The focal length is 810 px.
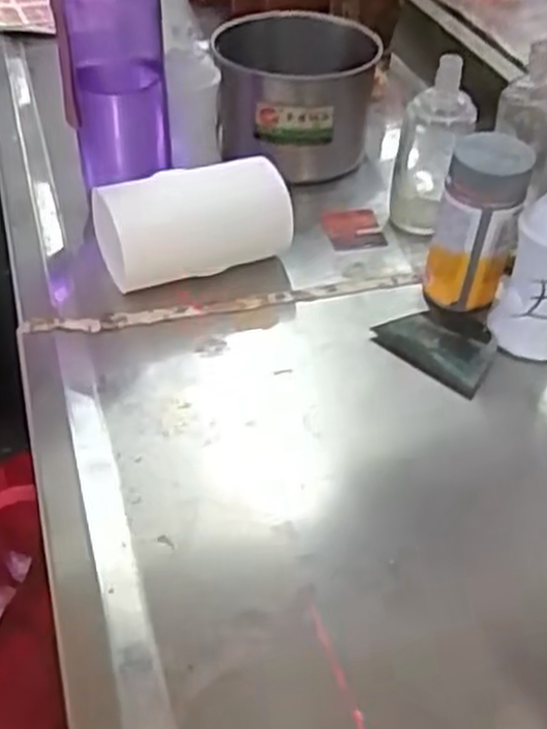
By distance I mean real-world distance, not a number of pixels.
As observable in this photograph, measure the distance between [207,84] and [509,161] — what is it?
0.263 metres

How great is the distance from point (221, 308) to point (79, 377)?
0.118 meters

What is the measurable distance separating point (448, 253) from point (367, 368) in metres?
0.098

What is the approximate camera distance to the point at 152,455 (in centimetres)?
46.5

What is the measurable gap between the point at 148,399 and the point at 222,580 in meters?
0.140

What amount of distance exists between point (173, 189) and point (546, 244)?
0.253m

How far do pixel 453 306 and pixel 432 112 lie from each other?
141 mm

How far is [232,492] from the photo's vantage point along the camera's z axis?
1.468 feet

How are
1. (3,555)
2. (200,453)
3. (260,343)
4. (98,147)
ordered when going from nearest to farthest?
(200,453), (260,343), (98,147), (3,555)

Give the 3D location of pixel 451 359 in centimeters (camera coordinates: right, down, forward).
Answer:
(11.6, -0.2, 53.3)

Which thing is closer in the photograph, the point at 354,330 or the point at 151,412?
the point at 151,412

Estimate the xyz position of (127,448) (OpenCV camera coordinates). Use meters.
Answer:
(-0.085, 0.050, 0.466)

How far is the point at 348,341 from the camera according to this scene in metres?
0.554

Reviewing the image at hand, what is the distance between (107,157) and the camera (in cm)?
64.9

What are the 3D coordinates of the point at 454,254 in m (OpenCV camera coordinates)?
(0.121, -0.071, 0.559)

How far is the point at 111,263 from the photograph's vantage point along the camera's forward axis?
1.905 feet

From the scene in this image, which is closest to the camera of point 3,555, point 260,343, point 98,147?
point 260,343

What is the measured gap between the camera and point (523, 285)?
52.6 centimetres

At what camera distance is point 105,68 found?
0.614 meters

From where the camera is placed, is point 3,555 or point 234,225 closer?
point 234,225

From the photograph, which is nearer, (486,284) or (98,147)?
(486,284)

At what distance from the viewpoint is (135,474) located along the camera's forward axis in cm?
45.4

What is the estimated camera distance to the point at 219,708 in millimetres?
375
